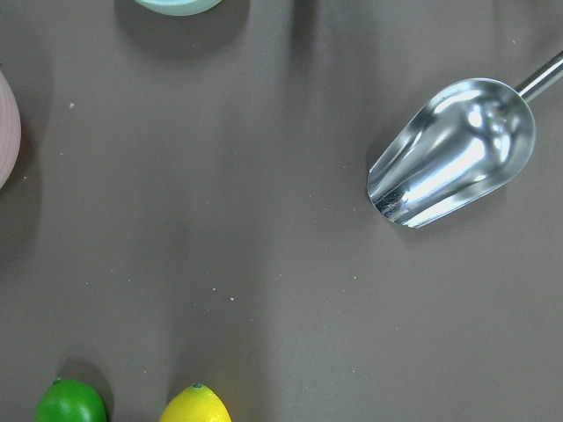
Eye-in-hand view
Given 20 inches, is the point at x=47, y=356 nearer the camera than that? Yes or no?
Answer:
Yes
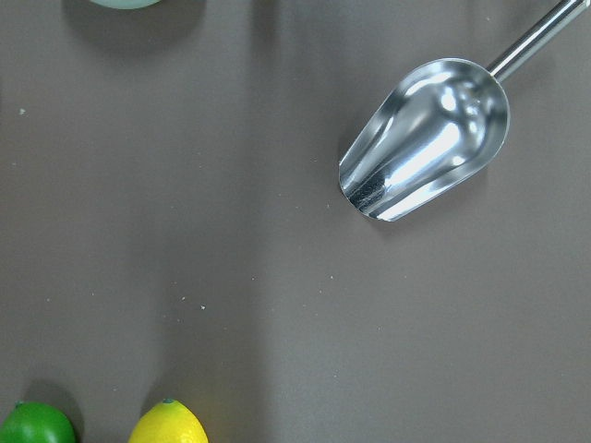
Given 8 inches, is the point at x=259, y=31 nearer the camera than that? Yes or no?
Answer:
No
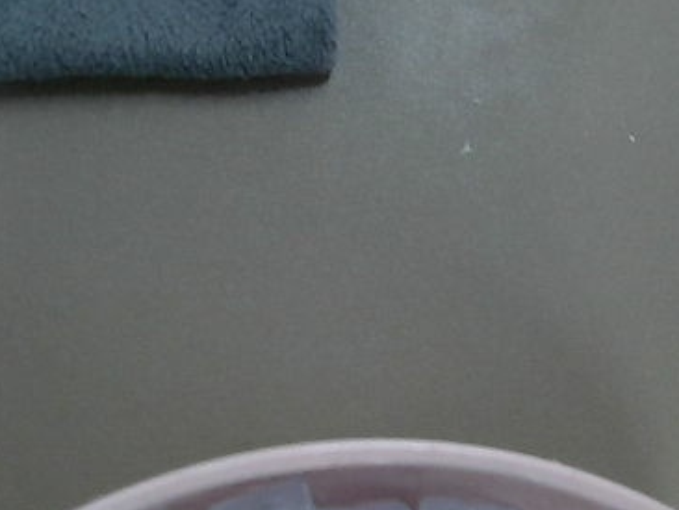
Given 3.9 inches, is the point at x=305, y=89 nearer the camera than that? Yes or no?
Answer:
No
